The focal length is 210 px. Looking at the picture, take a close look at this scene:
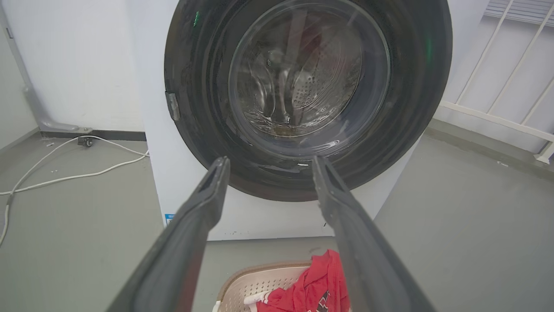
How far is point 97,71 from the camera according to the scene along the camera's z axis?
0.887 meters

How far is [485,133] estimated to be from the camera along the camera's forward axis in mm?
1585

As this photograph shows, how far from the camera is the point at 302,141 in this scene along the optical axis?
50.4 centimetres

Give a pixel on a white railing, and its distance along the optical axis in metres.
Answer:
(497, 117), 1.503 metres

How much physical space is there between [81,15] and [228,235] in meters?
0.978

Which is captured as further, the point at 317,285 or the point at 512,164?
the point at 512,164

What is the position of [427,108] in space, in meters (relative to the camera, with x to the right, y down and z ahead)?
(0.301, -0.078, 0.414)

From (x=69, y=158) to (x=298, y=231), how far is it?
1.022m

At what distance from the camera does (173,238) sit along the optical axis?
0.209 ft

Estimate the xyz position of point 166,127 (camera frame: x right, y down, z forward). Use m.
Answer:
(-0.207, -0.040, 0.400)

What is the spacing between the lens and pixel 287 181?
1.606 ft

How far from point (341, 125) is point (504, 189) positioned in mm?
1248

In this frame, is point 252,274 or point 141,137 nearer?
point 252,274

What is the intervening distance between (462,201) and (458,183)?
14.9cm

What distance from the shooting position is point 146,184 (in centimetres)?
82.7

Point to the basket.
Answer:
(255, 281)

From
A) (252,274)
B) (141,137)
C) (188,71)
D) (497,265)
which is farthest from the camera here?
(141,137)

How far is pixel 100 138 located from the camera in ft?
3.376

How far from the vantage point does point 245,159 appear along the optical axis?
1.476ft
